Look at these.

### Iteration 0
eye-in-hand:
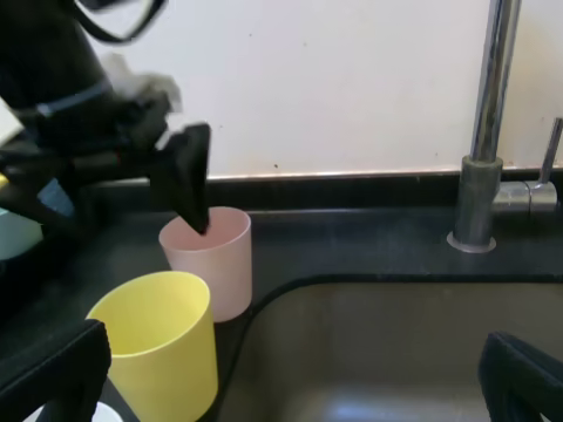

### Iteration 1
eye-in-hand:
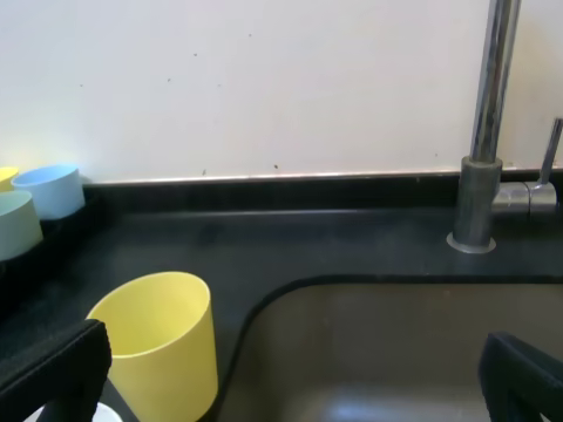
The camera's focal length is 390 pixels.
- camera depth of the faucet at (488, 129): 340 millimeters
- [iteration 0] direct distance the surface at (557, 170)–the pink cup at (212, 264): 418 millimeters
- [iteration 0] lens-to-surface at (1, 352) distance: 339 millimeters
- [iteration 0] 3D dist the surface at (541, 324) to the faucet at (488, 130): 173 millimeters
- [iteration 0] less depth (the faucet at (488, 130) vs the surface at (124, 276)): The faucet at (488, 130)
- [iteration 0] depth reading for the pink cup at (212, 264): 298 millimeters
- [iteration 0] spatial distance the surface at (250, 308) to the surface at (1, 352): 216 millimeters
